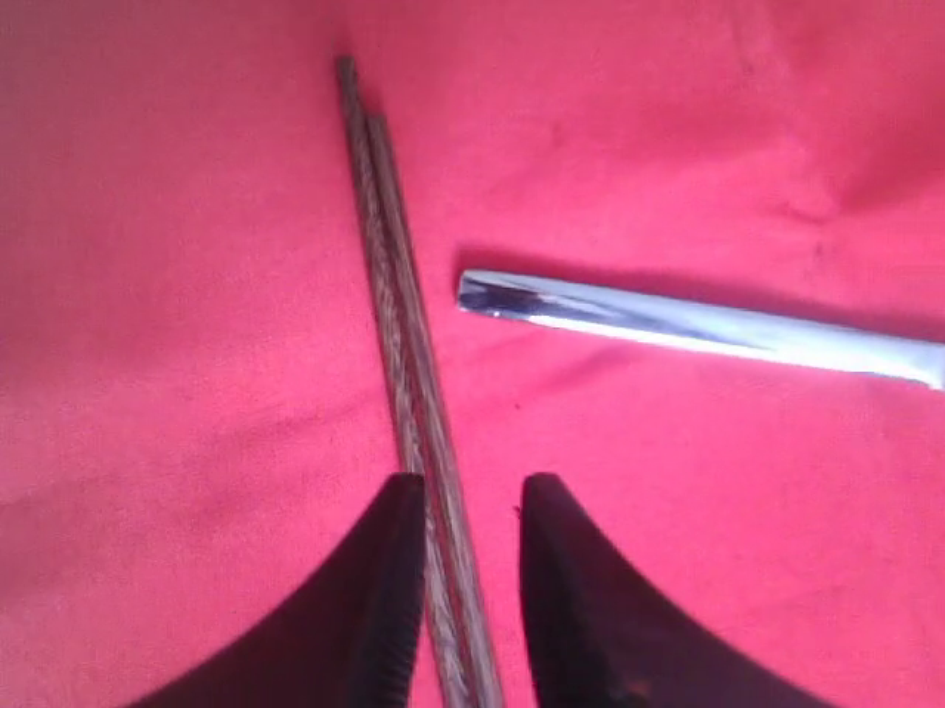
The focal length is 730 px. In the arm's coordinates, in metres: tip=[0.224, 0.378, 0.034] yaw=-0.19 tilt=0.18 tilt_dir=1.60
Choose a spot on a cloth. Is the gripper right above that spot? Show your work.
Cloth: at (740, 154)
Spot straight below the gripper: (480, 437)
Error right in the picture ≈ 0.054 m
Error up in the picture ≈ 0.064 m
Picture right, in the arm's axes = (cos(yaw), sin(yaw)) = (cos(-0.19), sin(-0.19)) = (0.982, -0.189)
Picture up, in the arm's axes = (-sin(yaw), cos(yaw)) = (0.189, 0.982)
Move = error right × picture right + error up × picture up = 0.054 × (0.982, -0.189) + 0.064 × (0.189, 0.982) = (0.065, 0.053) m
New position = tip + move = (0.224, 0.378) + (0.065, 0.053) = (0.289, 0.431) m
Distance to move = √(0.065² + 0.053²) = 0.084 m
Lined up (within 0.02 m)? 0.084 ≥ 0.02, so no
